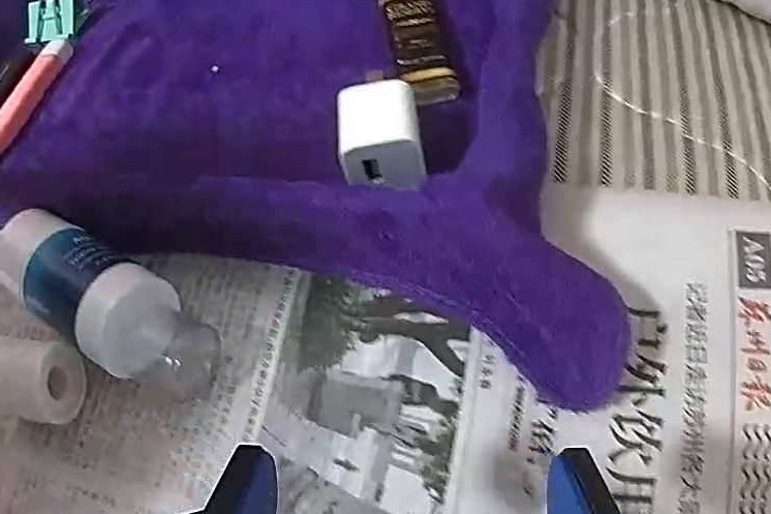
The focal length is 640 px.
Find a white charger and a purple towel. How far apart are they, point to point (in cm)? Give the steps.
White charger: at (379, 134), depth ≈ 19.6 cm
Purple towel: at (234, 92), depth ≈ 25.6 cm
Offset in the image plane ≈ 7.6 cm
Depth offset = 25.6 − 19.6 = 6.0 cm
Straight-line distance = √(offset in the image plane² + depth offset²) = √(7.6² + 6.0²) = 9.7 cm
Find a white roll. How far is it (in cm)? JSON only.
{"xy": [37, 367], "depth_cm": 18.2}
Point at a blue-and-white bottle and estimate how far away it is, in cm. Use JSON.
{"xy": [99, 289], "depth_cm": 18.2}
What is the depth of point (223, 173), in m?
0.235
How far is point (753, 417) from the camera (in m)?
0.164
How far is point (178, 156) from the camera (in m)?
0.244
